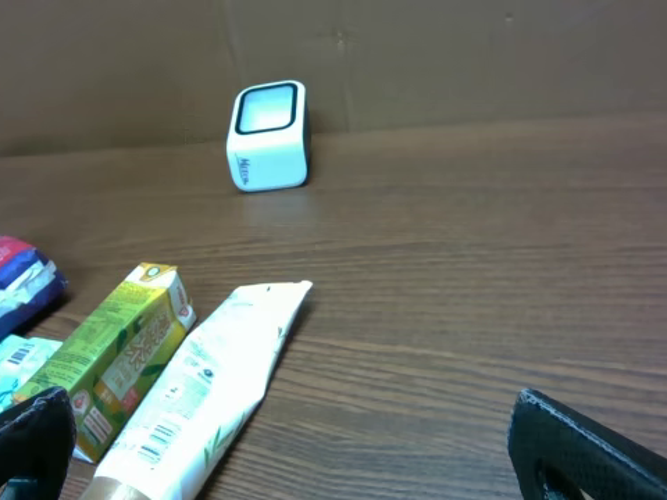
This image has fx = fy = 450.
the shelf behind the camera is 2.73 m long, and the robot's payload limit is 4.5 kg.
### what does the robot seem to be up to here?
probably picking up or sorting small items on a table

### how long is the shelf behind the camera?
the shelf is 2.73 m long.

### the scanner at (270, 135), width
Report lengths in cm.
Close to 9.5 cm.

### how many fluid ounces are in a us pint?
16 fluid ounces

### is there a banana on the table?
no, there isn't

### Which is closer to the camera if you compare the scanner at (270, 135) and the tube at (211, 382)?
Pretty sure it's the tube.

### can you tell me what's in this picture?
a dark wood-grain surface with a small white boxy device at the back, and a white tube, a green juice-style carton and some packets on the left, with black gripper fingers at the bottom corners.

